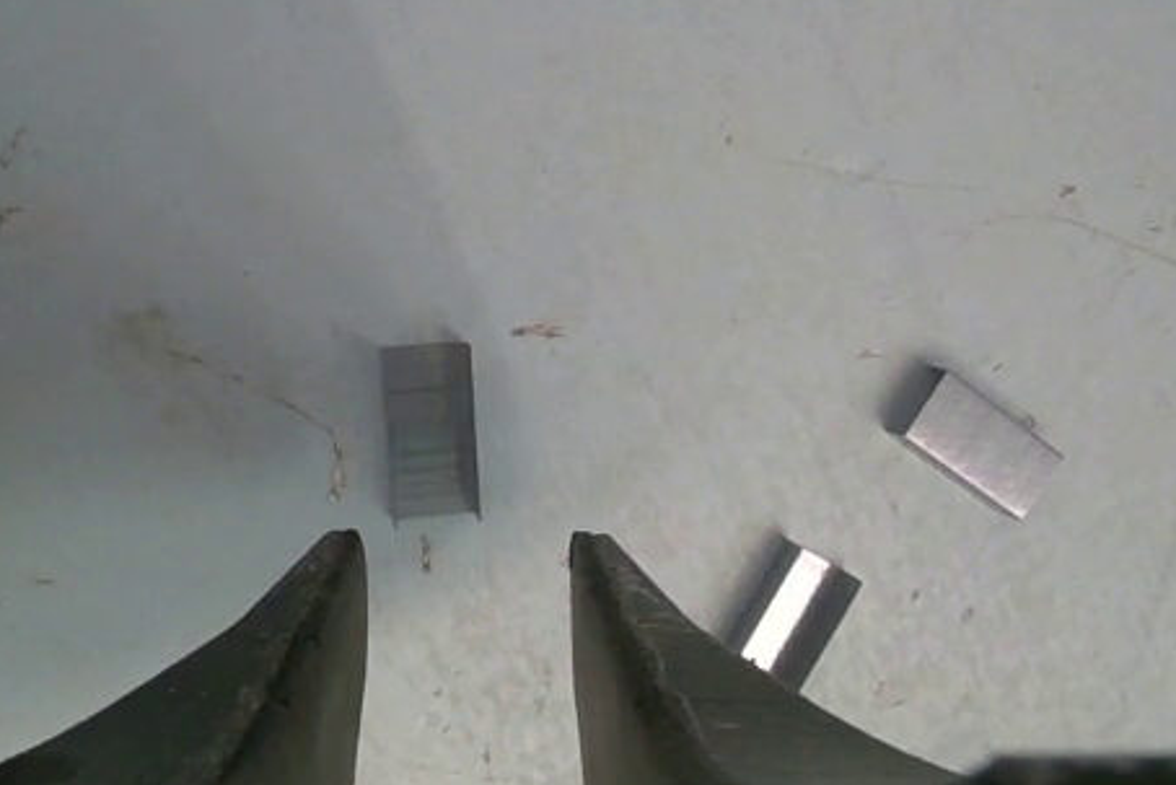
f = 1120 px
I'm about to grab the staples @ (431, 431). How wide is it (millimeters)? about 13 millimeters
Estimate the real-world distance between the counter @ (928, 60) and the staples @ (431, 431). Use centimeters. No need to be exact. about 9 centimeters
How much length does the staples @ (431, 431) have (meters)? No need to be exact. about 0.03 meters
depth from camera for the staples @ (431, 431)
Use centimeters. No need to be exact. about 17 centimeters
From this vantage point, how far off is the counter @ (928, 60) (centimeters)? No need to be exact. about 17 centimeters
